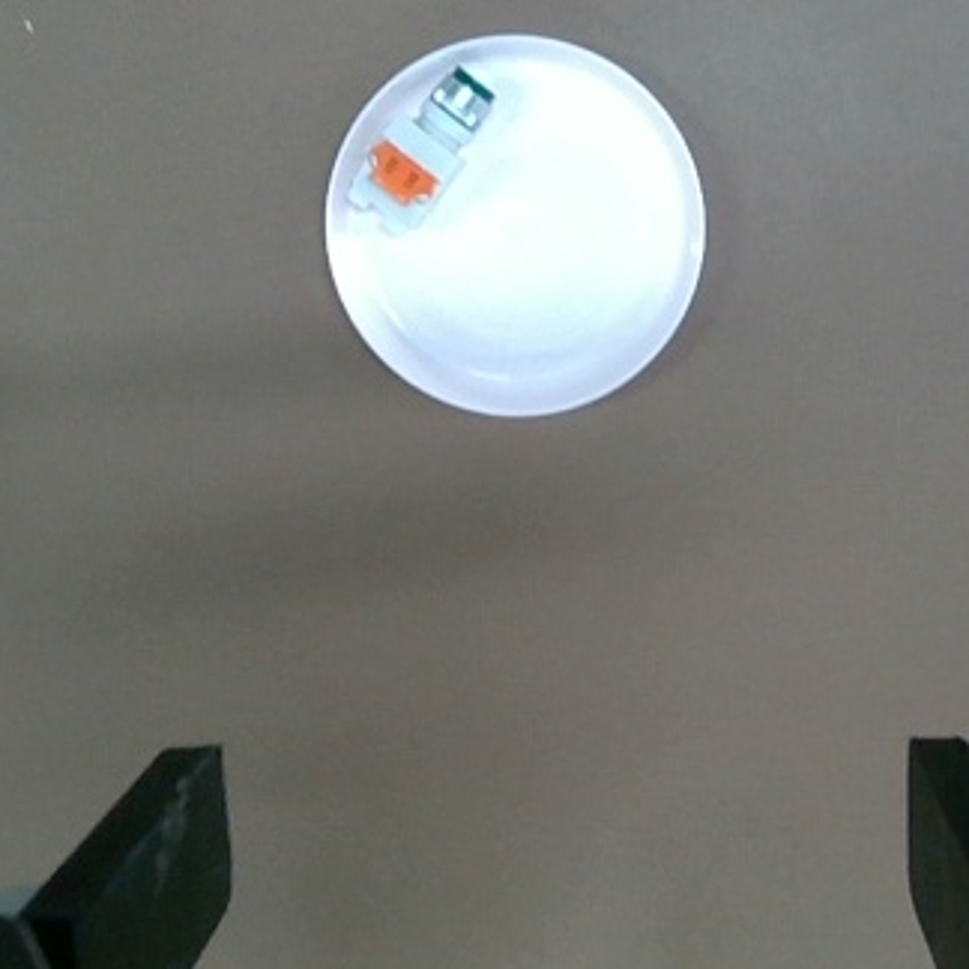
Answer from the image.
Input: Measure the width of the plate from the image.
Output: 185 millimetres
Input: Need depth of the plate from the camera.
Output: 577 millimetres
